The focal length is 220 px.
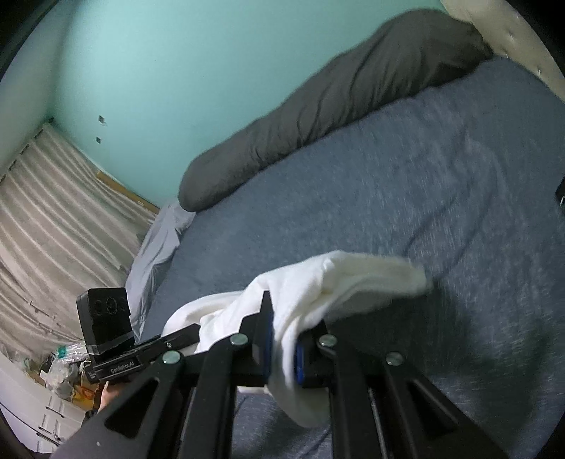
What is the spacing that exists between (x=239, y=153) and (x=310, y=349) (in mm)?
1110

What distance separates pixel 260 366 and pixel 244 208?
0.923m

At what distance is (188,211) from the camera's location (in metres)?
1.453

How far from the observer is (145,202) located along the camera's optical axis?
78.87 inches

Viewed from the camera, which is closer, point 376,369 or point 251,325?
point 376,369

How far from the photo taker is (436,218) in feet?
1.088

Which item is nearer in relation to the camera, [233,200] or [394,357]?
[394,357]

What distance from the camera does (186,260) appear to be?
113.4 cm

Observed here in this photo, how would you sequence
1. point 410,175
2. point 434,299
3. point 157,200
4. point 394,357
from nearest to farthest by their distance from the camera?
point 394,357 → point 434,299 → point 410,175 → point 157,200

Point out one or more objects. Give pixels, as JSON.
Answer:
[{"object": "white garment", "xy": [353, 275]}]

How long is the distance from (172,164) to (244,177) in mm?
829

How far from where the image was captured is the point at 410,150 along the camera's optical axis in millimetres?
461

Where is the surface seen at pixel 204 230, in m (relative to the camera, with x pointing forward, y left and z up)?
(1.189, 0.423, 0.063)

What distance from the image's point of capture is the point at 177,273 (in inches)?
44.43

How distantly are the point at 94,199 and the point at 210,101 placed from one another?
5.470 ft

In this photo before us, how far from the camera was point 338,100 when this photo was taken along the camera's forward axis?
688 mm

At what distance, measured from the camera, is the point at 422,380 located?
0.052 m

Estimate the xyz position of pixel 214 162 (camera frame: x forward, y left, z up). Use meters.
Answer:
(1.167, 0.375, 0.454)
